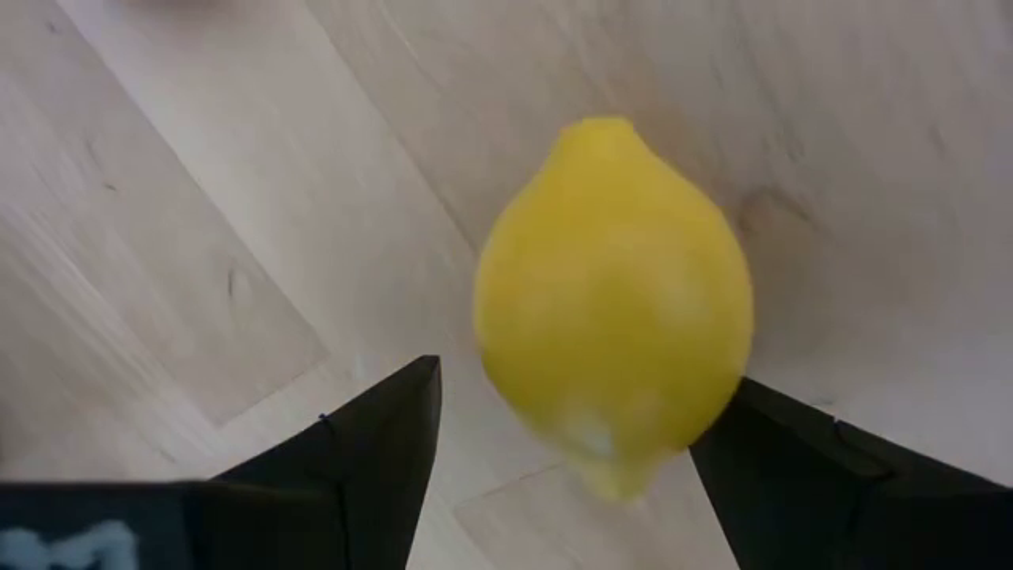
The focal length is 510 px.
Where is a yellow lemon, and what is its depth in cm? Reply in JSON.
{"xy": [613, 292], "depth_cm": 7.1}
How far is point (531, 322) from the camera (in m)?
0.076
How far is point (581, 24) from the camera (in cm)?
8.6
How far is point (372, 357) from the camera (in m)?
0.116
